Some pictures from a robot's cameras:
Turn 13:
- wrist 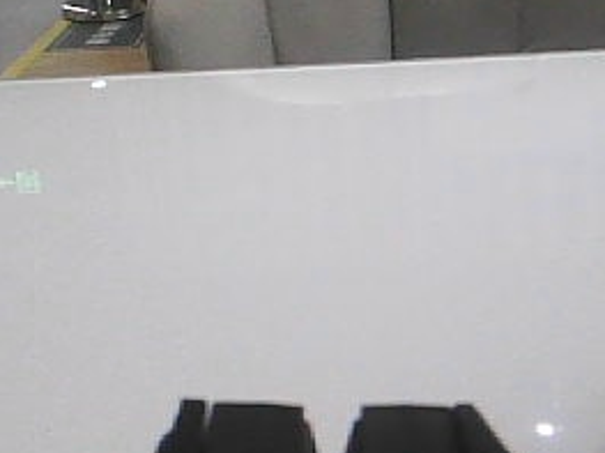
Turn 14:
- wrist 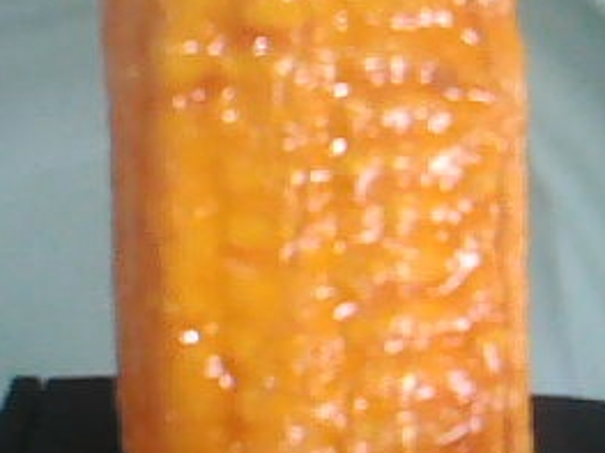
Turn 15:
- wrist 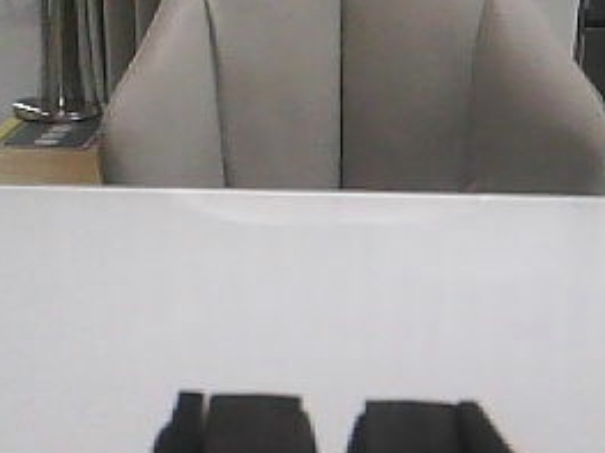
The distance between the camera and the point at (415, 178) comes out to 45.3 inches.
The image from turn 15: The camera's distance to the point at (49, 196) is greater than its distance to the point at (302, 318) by 8.5 inches.
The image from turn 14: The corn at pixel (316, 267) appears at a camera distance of 3.2 inches.
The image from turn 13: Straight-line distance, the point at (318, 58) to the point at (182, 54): 6.4 inches.
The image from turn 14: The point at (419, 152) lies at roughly 3.3 inches from the camera.
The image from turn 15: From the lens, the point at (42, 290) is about 27.8 inches away.
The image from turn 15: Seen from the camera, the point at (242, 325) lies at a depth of 25.8 inches.
